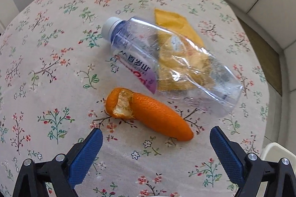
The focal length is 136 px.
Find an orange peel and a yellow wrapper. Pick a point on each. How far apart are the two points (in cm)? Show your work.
Orange peel: pixel (150, 112), depth ≈ 13.1 cm
Yellow wrapper: pixel (179, 25), depth ≈ 19.3 cm
Difference across the image ≈ 13.0 cm
Depth difference = 19.3 - 13.1 = 6.2 cm
Total distance = √(difference across the image² + depth difference²) = √(13.0² + 6.2²) = 14.4 cm
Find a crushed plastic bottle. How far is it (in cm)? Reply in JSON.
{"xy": [170, 69], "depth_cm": 15.0}
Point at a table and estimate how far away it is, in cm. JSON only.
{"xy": [49, 39], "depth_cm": 15.9}
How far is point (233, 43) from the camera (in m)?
0.228
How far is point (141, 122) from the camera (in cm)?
14.9
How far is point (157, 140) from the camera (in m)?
0.146
